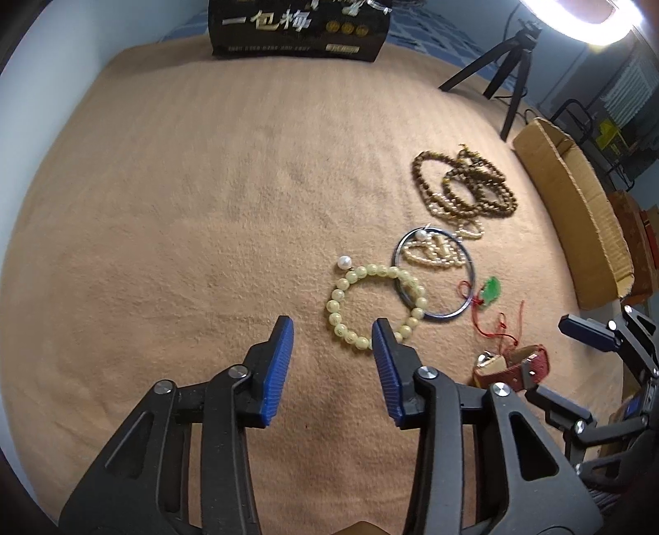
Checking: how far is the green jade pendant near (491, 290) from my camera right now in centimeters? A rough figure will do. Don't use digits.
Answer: seventeen centimetres
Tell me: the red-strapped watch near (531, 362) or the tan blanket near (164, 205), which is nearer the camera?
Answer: the red-strapped watch
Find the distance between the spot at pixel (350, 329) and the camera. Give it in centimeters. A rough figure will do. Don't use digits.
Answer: fifteen centimetres
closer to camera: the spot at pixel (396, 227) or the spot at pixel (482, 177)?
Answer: the spot at pixel (396, 227)
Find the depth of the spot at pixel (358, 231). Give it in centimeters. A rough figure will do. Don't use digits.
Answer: seventeen centimetres
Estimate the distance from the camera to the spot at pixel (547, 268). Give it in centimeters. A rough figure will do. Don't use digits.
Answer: twenty centimetres
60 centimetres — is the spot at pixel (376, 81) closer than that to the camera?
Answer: yes
